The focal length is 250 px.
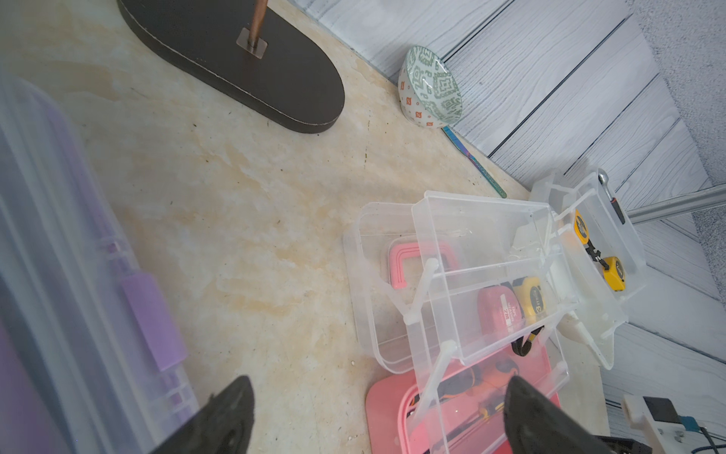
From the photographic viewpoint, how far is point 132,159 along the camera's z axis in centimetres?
20.3

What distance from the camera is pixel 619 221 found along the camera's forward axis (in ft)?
1.714

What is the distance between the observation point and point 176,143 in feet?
0.729

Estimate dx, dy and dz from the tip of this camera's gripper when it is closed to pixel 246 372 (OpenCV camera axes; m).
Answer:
(-0.104, 0.055, 0.119)

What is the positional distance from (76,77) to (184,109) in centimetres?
6.6

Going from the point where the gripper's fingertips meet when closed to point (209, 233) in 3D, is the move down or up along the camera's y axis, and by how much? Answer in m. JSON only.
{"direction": "up", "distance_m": 0.054}

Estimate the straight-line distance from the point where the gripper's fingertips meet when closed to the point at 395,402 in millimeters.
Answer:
152

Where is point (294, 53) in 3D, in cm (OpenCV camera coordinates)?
(-8.7, -20.0, 29.3)

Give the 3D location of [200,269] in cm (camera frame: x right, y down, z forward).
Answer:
(-14.2, 2.5, 21.2)

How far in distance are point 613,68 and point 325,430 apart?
62.8 cm

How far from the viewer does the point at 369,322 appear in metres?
0.276

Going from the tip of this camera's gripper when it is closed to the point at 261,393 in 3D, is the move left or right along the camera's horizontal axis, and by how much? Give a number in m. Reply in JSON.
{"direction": "left", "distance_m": 0.093}

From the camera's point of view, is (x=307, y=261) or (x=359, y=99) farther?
(x=359, y=99)

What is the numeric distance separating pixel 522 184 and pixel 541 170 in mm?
48

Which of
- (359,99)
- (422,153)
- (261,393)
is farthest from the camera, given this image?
(422,153)

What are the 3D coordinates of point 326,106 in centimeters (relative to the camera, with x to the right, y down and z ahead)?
(-5.1, -14.7, 30.3)

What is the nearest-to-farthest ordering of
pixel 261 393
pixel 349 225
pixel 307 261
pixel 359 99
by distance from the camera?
pixel 261 393, pixel 307 261, pixel 349 225, pixel 359 99

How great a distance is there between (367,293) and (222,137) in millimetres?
209

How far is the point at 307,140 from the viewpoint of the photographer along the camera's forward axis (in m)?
0.299

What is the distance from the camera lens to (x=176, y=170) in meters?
0.218

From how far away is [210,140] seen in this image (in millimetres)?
238

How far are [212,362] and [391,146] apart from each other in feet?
1.061

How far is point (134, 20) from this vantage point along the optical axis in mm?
212

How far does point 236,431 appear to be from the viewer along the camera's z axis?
0.081 m

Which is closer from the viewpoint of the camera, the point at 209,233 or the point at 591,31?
the point at 209,233

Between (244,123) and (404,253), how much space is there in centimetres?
23.1

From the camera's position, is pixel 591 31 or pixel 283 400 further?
pixel 591 31
